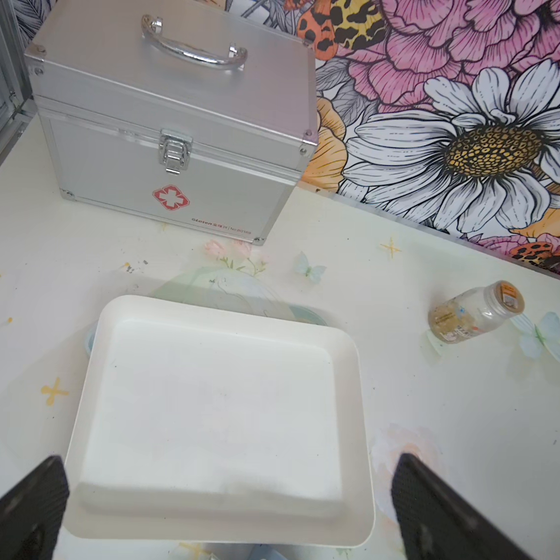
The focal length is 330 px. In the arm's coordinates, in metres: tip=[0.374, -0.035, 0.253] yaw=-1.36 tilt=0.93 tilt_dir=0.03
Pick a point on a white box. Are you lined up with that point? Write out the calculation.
White box: at (220, 530)
Going straight down, the gripper lands at: (174, 461)
Error right in the image ~ 0.044 m
Error up in the image ~ -0.051 m
Image right, in the arm's axes = (cos(yaw), sin(yaw)) = (cos(-1.36), sin(-1.36)) = (0.209, -0.978)
Image up, in the arm's axes = (-sin(yaw), cos(yaw)) = (0.978, 0.209)
Move = error right * image right + error up * image up = 0.044 * (0.209, -0.978) + (-0.051) * (0.978, 0.209) = (-0.041, -0.054) m
Target = tip + move = (0.374, -0.035) + (-0.041, -0.054) = (0.333, -0.089) m
Length of the move = sqrt((-0.041)**2 + (-0.054)**2) = 0.068 m
Lined up (within 0.02 m)? 0.068 >= 0.02, so no
